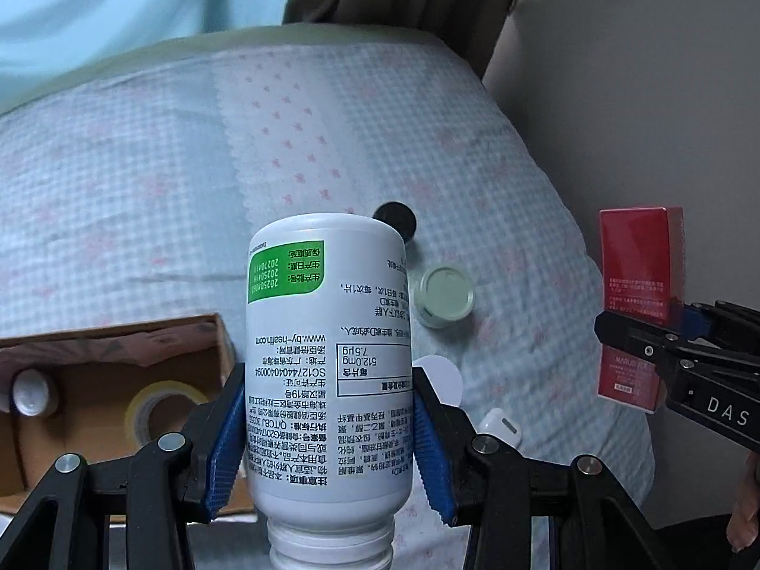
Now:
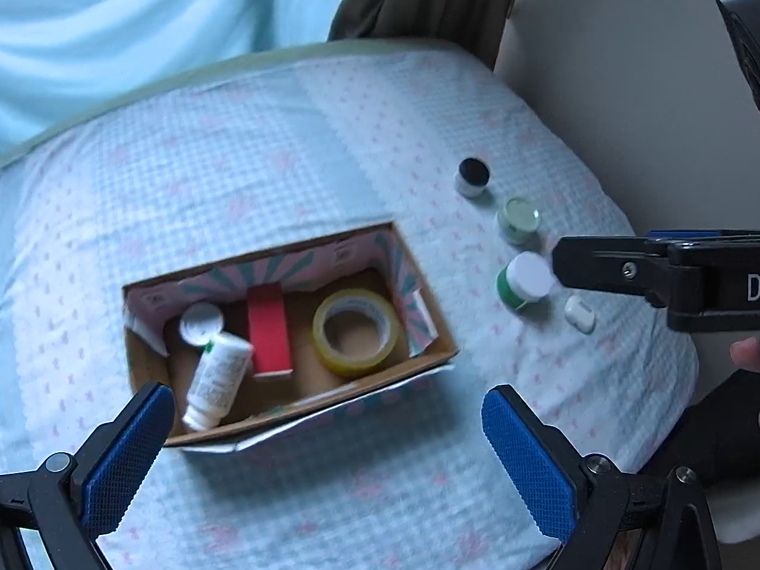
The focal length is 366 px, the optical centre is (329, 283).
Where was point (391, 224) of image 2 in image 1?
[216, 317]
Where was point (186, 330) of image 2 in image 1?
[17, 394]
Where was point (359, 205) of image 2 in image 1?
[226, 257]
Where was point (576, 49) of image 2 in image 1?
[587, 65]
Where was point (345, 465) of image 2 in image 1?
hidden
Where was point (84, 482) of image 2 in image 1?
on the gripper
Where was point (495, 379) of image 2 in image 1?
[350, 505]
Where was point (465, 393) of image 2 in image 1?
hidden
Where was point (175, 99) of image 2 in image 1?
[79, 96]
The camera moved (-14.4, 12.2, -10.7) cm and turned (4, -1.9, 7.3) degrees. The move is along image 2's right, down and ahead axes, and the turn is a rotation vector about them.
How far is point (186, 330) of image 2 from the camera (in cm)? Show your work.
Match in image 1: (17, 394)
Lens distortion: too large to triangulate
Depth by eye ≈ 37.1 cm
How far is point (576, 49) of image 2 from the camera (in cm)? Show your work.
Match in image 1: (587, 65)
Lens distortion: too large to triangulate
Depth by eye ≈ 58.9 cm
